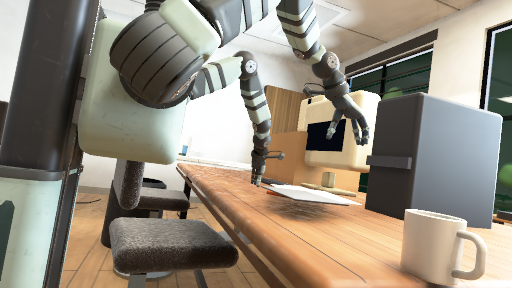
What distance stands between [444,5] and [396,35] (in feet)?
2.830

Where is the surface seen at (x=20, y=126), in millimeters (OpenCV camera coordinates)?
(-375, -28, 458)

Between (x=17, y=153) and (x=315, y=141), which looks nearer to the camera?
(x=17, y=153)

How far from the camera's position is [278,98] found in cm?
548.7

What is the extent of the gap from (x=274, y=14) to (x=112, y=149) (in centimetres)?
408.9

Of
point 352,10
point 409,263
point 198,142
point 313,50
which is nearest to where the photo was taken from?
point 409,263

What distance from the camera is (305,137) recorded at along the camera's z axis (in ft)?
6.622

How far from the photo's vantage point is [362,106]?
156.1cm

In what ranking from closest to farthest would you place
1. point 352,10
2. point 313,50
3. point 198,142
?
point 313,50 → point 352,10 → point 198,142

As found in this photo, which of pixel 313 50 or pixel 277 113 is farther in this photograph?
pixel 277 113

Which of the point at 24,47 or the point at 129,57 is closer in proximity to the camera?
the point at 129,57

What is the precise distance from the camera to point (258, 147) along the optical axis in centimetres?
107.8

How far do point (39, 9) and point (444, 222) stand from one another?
2.288ft

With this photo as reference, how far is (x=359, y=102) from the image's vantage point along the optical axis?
1.564 m

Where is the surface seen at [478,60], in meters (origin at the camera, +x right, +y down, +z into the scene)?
(2.370, -0.889, 3.068)

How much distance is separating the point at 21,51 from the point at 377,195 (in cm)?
113.4

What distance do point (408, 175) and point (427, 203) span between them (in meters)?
0.124

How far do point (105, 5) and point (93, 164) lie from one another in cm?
254.8

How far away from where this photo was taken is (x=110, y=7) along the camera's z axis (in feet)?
15.199

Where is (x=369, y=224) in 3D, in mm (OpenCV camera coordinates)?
(321, 228, 815)

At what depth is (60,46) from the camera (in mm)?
477

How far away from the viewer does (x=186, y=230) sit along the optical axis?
4.127ft

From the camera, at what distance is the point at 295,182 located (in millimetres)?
1992
